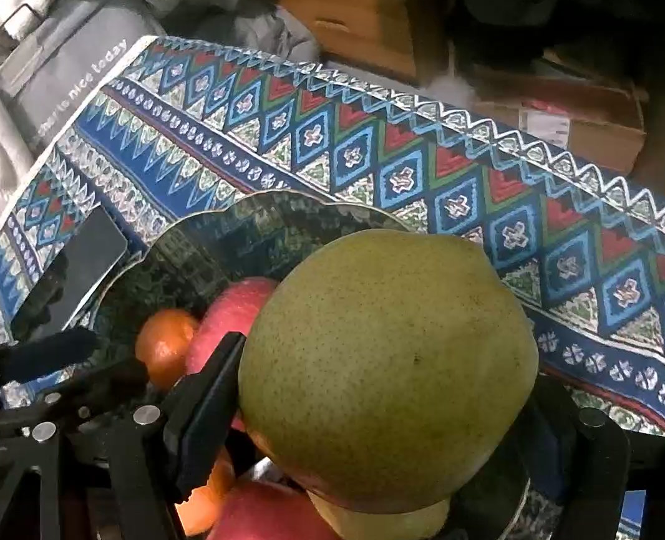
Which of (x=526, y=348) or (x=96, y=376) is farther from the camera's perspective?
(x=96, y=376)

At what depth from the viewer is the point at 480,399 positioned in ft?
0.25

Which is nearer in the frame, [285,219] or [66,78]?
[285,219]

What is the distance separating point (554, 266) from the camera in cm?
17.9

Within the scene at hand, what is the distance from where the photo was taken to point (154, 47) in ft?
1.17

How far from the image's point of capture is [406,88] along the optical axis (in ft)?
2.36

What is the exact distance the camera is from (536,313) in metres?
0.18

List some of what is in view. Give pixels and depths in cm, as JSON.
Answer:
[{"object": "big green pear", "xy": [391, 361], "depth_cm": 7.6}]

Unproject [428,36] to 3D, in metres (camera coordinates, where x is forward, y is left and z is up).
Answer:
(0.598, -0.169, 0.428)

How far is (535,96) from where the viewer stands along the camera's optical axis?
500mm

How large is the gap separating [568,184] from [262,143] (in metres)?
0.21

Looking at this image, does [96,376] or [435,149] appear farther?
[435,149]

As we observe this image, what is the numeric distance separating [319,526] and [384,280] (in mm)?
116

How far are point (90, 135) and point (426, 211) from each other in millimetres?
348

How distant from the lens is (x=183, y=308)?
0.25 m

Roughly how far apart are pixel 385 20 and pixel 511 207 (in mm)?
560

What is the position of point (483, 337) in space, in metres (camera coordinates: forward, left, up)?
(0.077, -0.032, -0.015)

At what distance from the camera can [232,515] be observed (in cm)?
13.3
